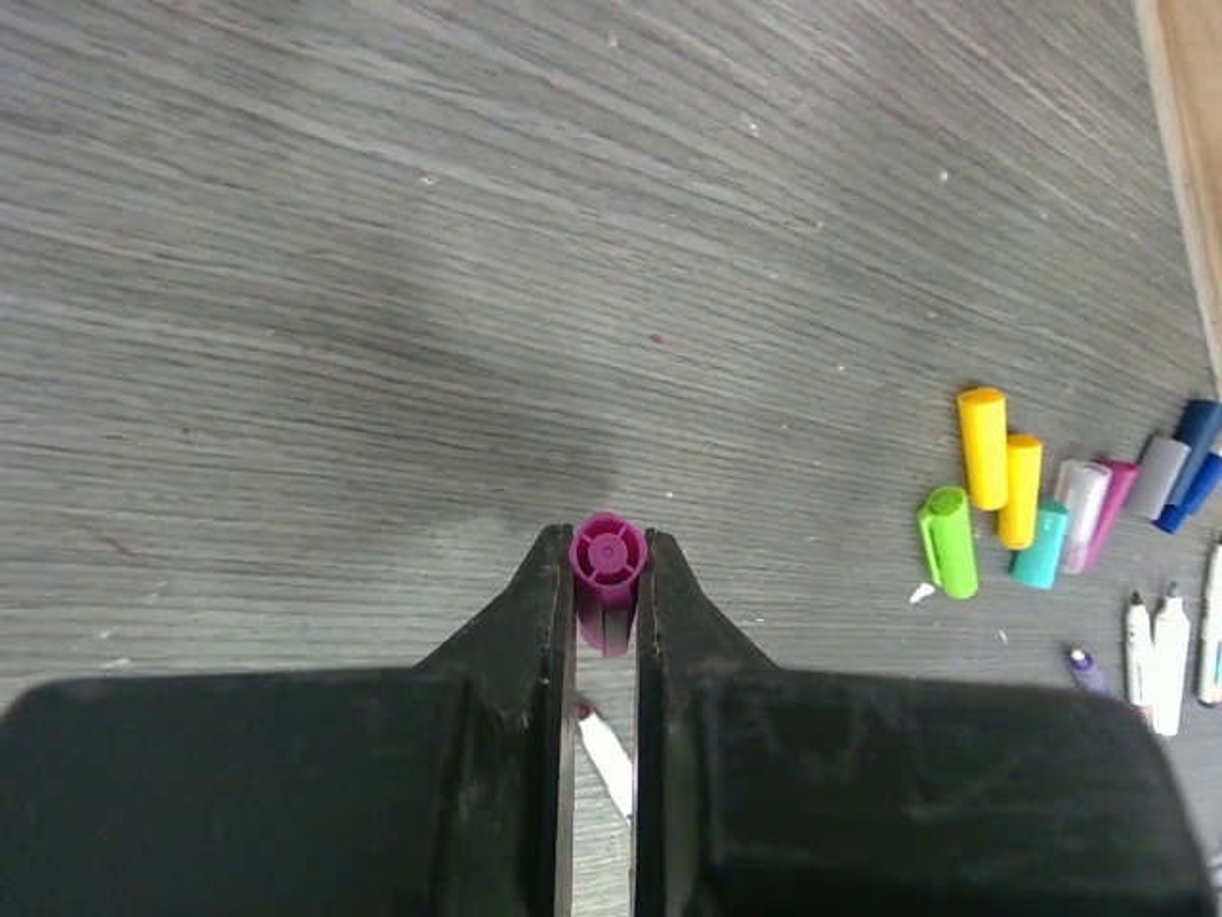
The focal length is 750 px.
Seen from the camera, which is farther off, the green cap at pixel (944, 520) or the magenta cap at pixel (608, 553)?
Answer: Probably the green cap.
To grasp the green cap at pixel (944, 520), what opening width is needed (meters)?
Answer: About 0.014 meters, judging by the image.
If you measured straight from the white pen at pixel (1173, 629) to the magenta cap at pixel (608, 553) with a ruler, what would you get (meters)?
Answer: Somewhere around 0.347 meters.
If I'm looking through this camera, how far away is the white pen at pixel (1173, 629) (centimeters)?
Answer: I'd say 34.0 centimeters.
